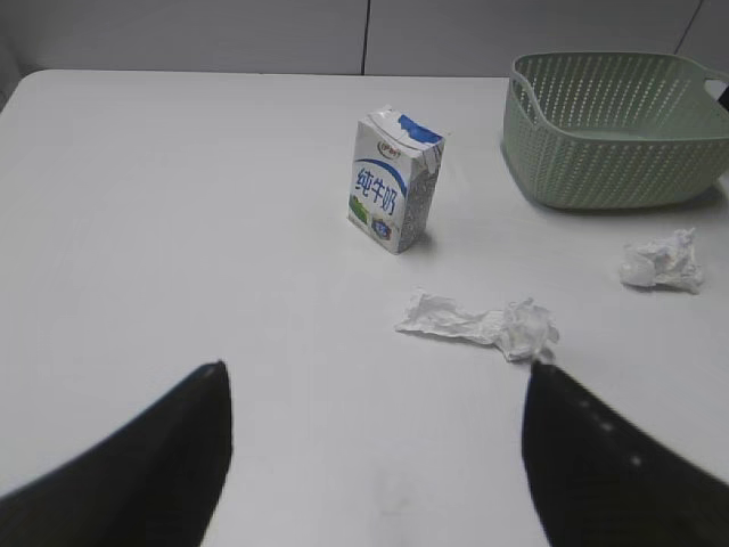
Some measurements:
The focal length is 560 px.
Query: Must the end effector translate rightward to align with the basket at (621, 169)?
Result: Yes.
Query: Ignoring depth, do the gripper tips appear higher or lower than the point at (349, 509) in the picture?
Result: Higher.
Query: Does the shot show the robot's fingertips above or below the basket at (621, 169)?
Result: Below.
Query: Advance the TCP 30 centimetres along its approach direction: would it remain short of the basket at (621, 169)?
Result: Yes.
